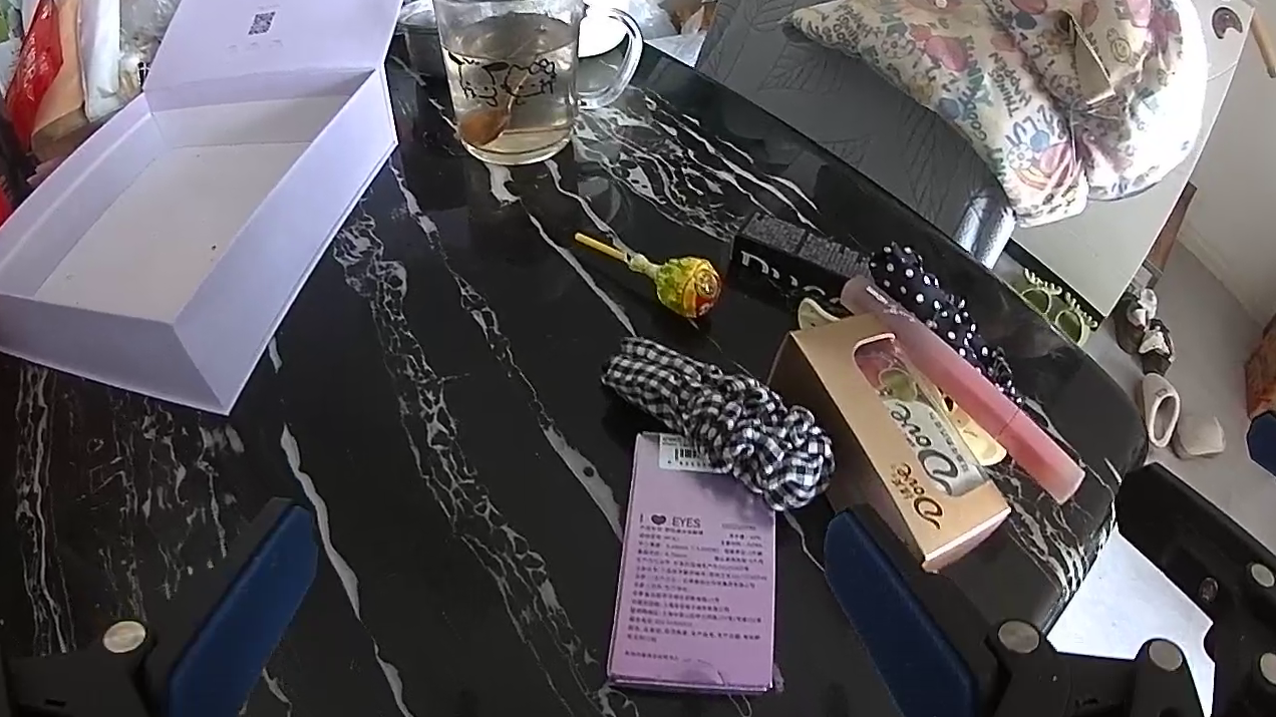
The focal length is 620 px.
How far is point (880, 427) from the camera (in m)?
0.189
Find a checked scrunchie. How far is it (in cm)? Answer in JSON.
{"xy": [770, 445], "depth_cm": 18.7}
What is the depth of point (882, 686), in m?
0.162
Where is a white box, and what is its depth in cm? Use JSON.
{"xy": [152, 269], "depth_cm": 31.1}
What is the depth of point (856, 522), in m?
0.098
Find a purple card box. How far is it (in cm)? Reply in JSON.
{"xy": [693, 622], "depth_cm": 17.1}
